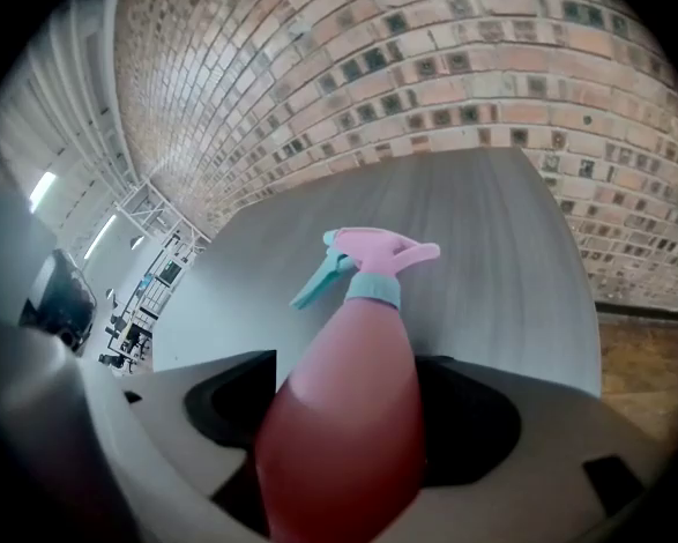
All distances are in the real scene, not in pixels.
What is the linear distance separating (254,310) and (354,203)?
0.900 feet

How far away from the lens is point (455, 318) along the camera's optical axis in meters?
0.139

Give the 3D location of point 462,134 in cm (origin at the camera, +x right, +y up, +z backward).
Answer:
(30.7, 34.2, -30.5)

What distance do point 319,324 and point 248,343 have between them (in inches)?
5.17

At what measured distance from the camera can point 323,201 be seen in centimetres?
40.2

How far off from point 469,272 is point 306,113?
2.025 feet

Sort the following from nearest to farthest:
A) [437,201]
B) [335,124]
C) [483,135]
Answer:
[437,201]
[483,135]
[335,124]

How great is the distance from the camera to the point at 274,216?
0.512 metres

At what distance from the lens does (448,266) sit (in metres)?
0.170

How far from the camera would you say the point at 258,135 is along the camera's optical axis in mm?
563

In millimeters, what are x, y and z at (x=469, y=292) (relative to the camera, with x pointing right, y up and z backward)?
(127, -21, -144)

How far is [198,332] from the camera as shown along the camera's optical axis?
1.121 feet

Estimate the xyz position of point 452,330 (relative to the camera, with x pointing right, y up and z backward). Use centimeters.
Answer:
(10.1, -5.4, -13.5)

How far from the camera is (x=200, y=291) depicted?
473mm

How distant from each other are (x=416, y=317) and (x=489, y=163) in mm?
321

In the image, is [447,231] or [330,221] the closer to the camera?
[447,231]

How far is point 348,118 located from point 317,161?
8.33 inches

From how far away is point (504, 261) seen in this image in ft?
0.457

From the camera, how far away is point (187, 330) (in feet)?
1.226

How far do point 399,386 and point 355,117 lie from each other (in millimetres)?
585

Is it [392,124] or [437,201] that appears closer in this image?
[437,201]

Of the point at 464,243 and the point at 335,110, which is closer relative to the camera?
the point at 464,243

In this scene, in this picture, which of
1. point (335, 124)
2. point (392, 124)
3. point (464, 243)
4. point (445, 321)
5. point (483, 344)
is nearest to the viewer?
point (483, 344)
